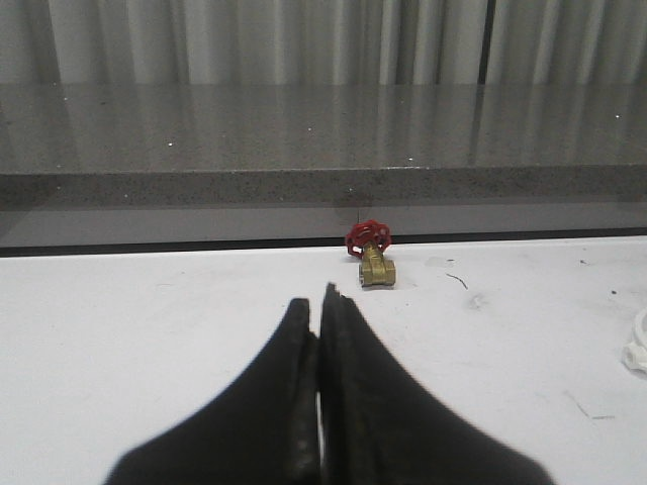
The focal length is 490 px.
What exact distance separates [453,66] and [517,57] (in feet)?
0.51

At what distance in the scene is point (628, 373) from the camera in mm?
388

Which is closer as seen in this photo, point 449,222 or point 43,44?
point 449,222

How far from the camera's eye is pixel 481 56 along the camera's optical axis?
3.797 ft

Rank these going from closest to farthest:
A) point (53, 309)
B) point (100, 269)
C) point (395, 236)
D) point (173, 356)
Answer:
1. point (173, 356)
2. point (53, 309)
3. point (100, 269)
4. point (395, 236)

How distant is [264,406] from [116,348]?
0.38m

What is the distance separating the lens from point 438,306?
1.541 feet

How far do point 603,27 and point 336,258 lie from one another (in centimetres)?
100.3

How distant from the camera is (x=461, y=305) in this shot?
0.47m

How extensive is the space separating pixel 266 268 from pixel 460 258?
0.22m

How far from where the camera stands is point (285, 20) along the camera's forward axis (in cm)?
107.3

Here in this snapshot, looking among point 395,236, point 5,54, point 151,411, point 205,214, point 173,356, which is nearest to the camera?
point 151,411

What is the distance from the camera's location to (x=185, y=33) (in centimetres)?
109.1

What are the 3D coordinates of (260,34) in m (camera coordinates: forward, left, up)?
(1.102, 0.142, 0.410)

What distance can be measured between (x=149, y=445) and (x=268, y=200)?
0.50 meters

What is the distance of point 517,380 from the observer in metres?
0.38

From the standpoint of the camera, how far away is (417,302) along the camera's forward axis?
47.7cm

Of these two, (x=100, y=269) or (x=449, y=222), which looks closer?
(x=100, y=269)

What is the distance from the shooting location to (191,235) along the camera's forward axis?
57.1 centimetres

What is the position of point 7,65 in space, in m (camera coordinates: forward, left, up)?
(1.042, 0.662, 0.324)

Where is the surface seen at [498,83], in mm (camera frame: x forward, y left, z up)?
(1166, -408, 320)

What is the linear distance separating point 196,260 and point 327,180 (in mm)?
169

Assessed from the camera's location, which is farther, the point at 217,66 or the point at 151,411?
the point at 217,66
